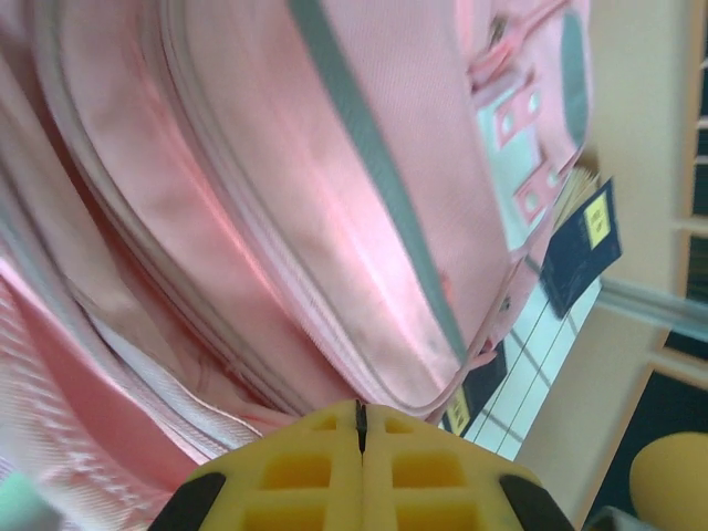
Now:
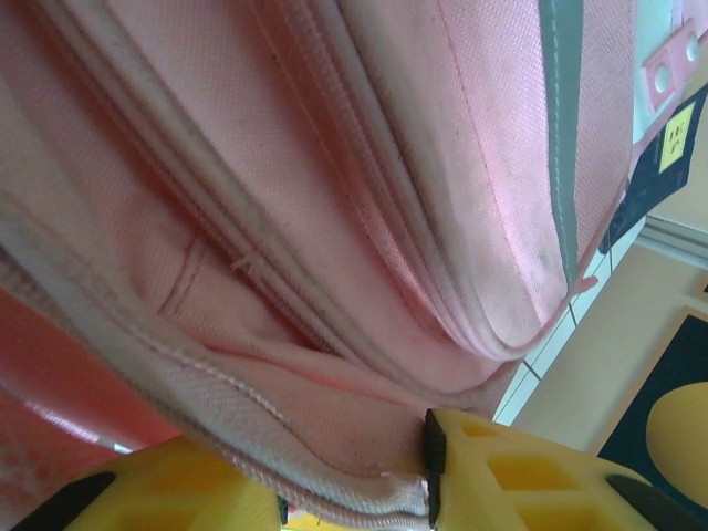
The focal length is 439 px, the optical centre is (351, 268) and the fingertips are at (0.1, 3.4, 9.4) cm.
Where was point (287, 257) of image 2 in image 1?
[256, 361]
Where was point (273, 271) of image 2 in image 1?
[248, 369]
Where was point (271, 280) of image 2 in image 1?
[247, 375]
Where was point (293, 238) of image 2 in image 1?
[259, 350]
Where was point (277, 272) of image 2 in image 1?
[250, 370]
